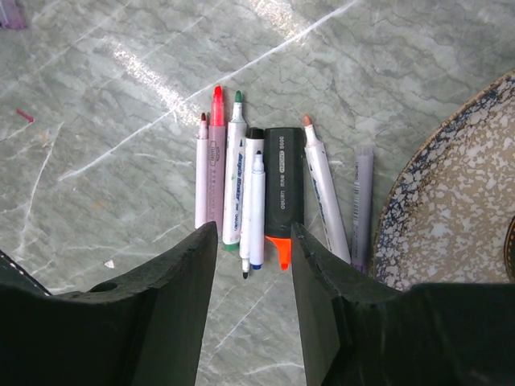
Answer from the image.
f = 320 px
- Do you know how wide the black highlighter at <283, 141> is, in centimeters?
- 2.5 centimeters wide.
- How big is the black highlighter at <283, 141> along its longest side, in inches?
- Approximately 3.9 inches.
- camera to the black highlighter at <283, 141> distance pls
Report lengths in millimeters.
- The depth is 201 millimeters.
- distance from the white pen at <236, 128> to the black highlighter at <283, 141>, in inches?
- Around 1.3 inches, point to point.
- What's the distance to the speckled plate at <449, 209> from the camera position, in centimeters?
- 19.4 centimeters from the camera.
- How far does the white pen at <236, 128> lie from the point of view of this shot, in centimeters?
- I'd estimate 20.7 centimeters.
